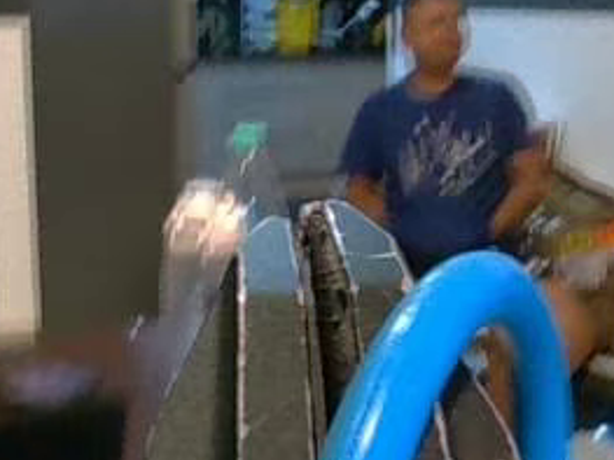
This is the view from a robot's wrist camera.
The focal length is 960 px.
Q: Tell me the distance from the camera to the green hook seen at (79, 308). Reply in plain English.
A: There isn't a green hook in this view.
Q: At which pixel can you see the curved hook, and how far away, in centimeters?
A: (456, 344), 7.4 centimeters
